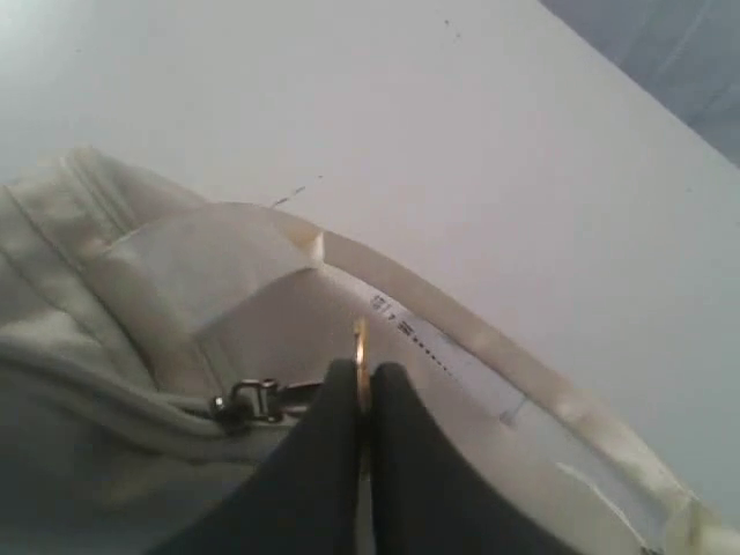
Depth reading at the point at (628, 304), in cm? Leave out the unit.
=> 32.4
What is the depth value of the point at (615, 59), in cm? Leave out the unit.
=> 47.1
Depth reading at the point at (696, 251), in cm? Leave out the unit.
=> 34.3
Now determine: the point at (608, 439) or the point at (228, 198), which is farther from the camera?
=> point at (228, 198)
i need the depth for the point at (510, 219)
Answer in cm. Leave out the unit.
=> 34.5
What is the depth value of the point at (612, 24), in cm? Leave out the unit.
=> 46.3
